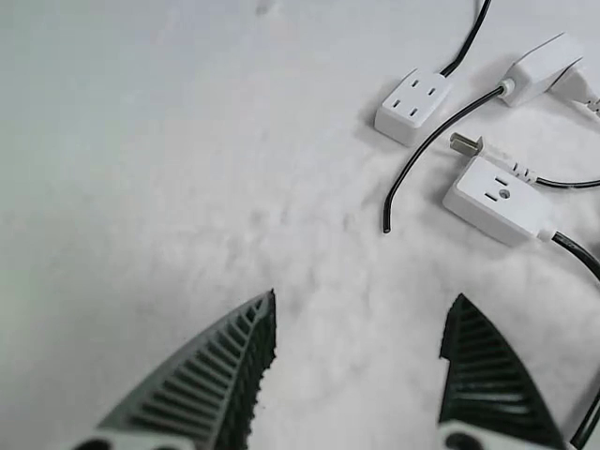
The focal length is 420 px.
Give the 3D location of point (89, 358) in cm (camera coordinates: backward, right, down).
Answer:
(-20.4, -10.1, 6.4)

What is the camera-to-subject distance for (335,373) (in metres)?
0.199

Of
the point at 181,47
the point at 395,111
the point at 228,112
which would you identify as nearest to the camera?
the point at 395,111

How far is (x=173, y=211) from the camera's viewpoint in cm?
24.3

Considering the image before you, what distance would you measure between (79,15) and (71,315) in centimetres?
24.9

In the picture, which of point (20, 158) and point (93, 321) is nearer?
point (93, 321)

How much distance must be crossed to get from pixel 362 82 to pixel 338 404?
0.675 ft

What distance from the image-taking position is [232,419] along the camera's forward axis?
8.3 centimetres

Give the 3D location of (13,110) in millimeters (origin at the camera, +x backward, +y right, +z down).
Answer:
(-285, -193, -78)

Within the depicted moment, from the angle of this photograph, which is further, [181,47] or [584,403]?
[181,47]

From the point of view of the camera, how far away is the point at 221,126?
0.274 meters

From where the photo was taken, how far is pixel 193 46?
0.312 metres

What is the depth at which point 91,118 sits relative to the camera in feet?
0.917

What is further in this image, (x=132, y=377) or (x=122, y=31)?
(x=122, y=31)

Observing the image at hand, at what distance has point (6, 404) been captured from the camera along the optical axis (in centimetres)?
19.5

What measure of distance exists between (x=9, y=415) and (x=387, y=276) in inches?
7.51

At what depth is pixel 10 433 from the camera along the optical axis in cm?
18.8

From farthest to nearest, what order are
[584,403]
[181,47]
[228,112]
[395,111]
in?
[181,47]
[228,112]
[395,111]
[584,403]

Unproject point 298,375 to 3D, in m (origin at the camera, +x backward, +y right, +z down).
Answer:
(-0.199, -0.001, 0.070)

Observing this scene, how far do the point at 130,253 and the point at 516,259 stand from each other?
8.14 inches

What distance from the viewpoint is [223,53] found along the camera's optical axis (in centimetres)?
30.8

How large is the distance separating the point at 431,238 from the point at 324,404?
0.341 ft

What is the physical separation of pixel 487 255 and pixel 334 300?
86 mm
